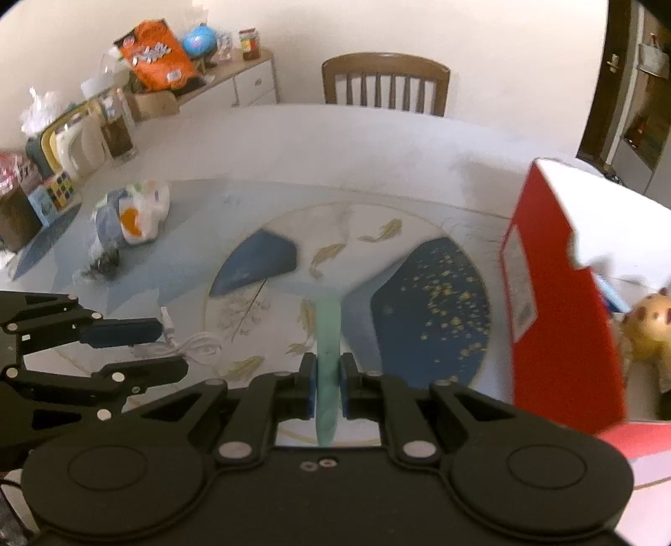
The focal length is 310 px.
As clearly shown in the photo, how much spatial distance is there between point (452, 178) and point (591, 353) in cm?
31.3

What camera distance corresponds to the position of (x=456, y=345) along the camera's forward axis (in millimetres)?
223

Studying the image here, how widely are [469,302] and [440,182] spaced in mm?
185

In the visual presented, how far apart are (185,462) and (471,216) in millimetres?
348

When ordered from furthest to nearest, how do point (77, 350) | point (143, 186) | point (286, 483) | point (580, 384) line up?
point (143, 186) → point (77, 350) → point (580, 384) → point (286, 483)

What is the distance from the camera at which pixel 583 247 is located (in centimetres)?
14.3

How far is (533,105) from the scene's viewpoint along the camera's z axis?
84.6 centimetres

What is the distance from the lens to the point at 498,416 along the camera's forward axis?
0.221ft

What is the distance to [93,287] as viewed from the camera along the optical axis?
281mm

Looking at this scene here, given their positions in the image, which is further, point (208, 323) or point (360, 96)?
point (360, 96)

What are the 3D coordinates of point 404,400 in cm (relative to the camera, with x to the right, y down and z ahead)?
(2.0, 3.1, 7.9)

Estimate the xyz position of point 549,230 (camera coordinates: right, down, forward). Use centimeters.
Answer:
(15.3, -3.9, 17.5)

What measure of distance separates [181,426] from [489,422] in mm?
71

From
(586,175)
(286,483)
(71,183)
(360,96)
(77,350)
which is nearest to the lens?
(286,483)

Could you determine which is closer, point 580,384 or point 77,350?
point 580,384

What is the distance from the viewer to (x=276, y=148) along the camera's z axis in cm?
44.0

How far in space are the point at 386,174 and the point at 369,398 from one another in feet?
1.115

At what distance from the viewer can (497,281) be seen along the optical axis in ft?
0.853

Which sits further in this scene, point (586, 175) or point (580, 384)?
point (586, 175)

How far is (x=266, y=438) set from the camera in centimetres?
6.1

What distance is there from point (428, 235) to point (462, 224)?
0.152ft

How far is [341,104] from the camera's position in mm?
1034

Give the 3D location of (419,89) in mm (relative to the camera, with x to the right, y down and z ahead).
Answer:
(331, -728, 949)
